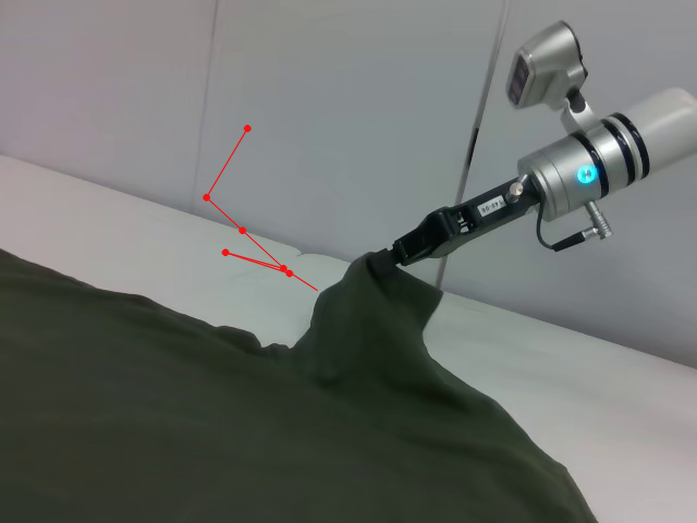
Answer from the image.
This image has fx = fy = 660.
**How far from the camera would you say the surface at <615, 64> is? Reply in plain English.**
71.5 centimeters or so.

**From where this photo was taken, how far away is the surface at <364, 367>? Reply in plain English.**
The depth is 50.6 centimeters.

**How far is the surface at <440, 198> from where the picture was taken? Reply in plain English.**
Maybe 82.8 centimeters.

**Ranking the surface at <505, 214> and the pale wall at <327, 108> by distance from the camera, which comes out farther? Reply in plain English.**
The pale wall at <327, 108> is the farther one.

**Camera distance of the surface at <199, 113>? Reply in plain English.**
Approximately 94.8 centimeters.

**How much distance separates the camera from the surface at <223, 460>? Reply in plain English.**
It's 38.6 centimeters away.

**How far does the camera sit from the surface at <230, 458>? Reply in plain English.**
That's 38.9 centimeters.

